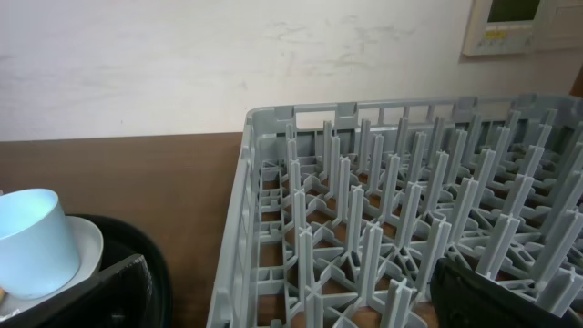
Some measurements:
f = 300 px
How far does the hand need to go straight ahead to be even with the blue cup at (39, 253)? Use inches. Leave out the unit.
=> 4.9
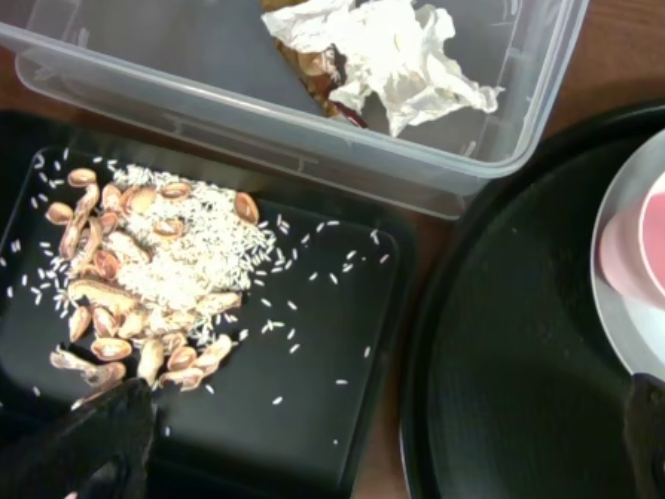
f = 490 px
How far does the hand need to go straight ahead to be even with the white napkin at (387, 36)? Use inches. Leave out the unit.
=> 8.6
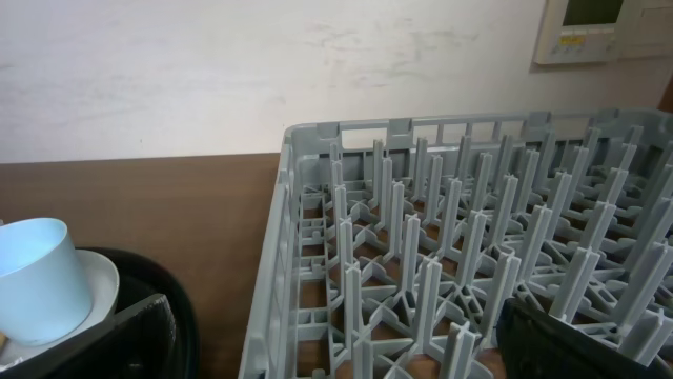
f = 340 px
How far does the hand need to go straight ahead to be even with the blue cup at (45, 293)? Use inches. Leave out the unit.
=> 4.9
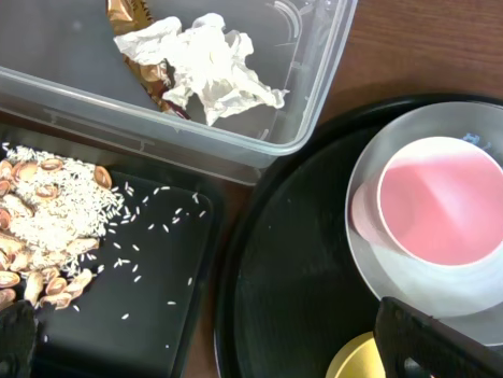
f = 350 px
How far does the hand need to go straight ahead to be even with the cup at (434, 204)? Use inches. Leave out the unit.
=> 6.1
